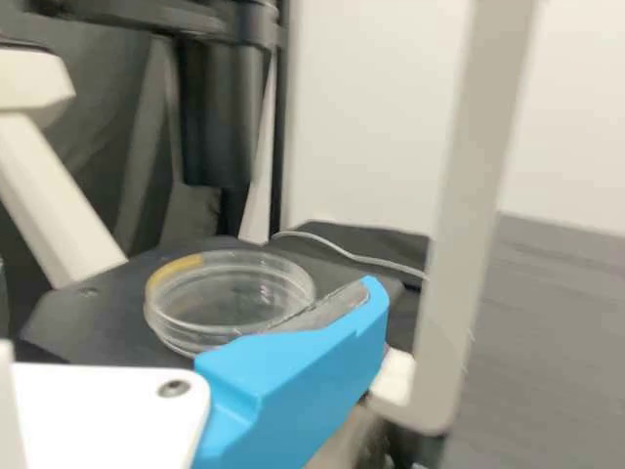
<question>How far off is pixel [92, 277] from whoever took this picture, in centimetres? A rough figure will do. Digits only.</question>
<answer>28</answer>
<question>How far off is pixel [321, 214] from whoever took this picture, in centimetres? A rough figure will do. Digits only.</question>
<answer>107</answer>
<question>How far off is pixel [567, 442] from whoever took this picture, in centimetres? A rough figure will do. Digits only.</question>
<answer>23</answer>
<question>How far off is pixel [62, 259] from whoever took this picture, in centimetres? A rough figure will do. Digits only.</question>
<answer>29</answer>
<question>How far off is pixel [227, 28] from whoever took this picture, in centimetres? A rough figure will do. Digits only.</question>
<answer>20</answer>
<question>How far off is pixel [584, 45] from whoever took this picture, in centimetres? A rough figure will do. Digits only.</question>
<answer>77</answer>
